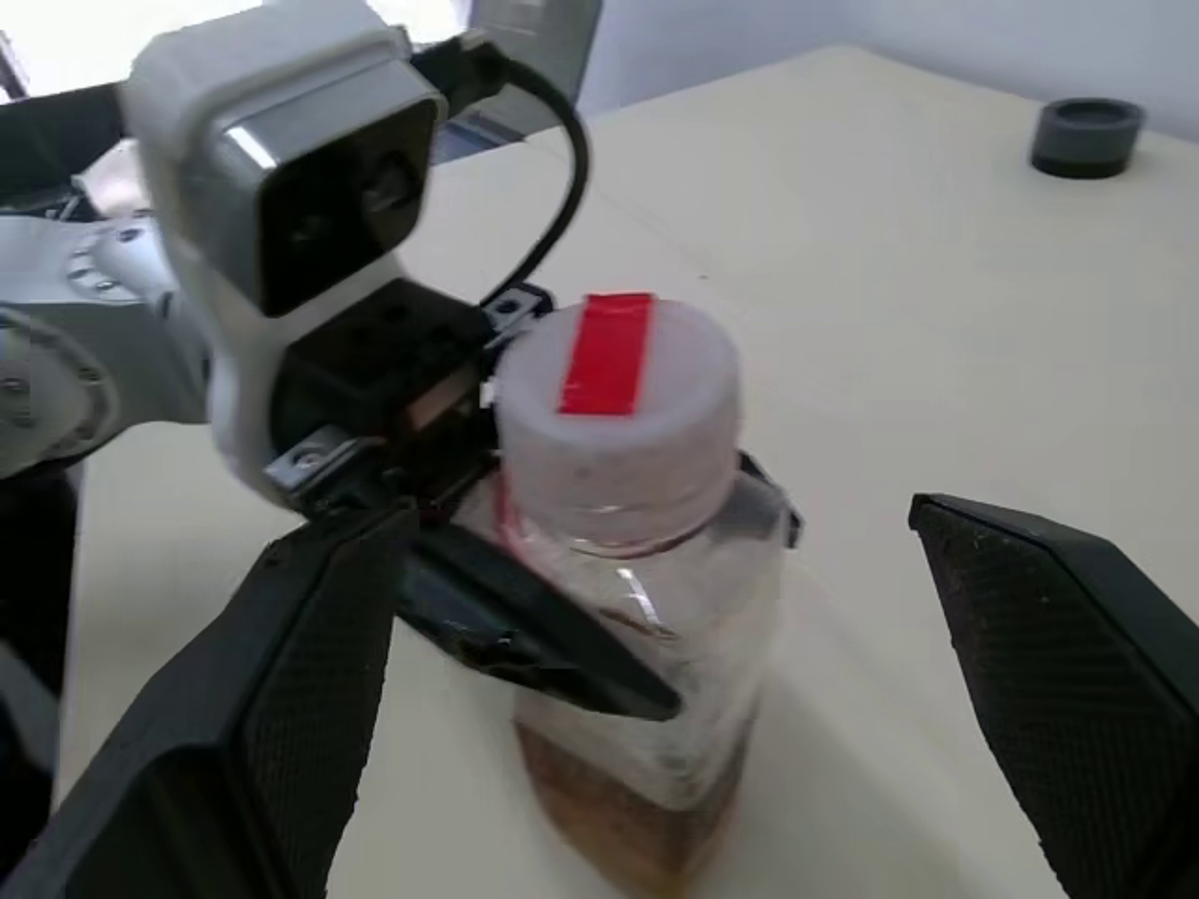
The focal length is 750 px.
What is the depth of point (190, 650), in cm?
6.4
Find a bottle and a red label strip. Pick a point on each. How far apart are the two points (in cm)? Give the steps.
Bottle: pixel (634, 510), depth ≈ 11.4 cm
Red label strip: pixel (602, 384), depth ≈ 11.3 cm
Gap in the image plane ≈ 2.0 cm
Depth gap = 11.4 − 11.3 = 0.1 cm
Straight-line distance = √(gap in the image plane² + depth gap²) = √(2.0² + 0.1²) = 2.0 cm
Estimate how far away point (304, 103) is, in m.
0.124
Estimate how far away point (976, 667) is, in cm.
8.6
